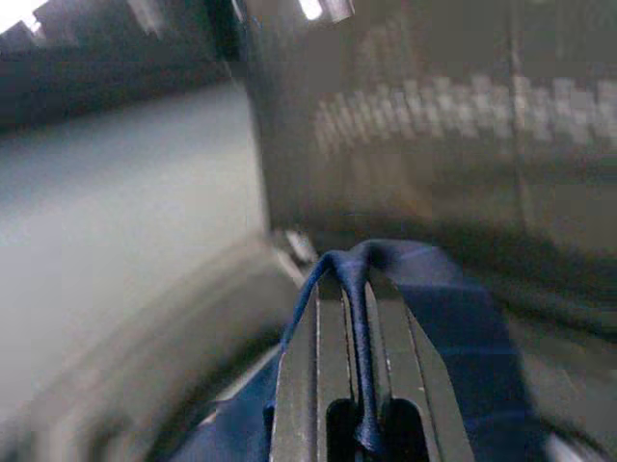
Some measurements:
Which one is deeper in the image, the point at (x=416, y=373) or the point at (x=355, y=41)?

The point at (x=355, y=41)

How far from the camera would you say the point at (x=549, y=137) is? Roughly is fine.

23cm

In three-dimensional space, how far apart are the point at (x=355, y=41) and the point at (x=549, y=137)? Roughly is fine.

17cm

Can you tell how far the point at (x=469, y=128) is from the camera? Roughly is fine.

27cm

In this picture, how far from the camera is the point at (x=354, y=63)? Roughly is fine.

32cm

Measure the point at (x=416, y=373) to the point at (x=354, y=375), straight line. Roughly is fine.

1cm

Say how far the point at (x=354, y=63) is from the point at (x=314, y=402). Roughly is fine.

31cm

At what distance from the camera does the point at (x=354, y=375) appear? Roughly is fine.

7cm

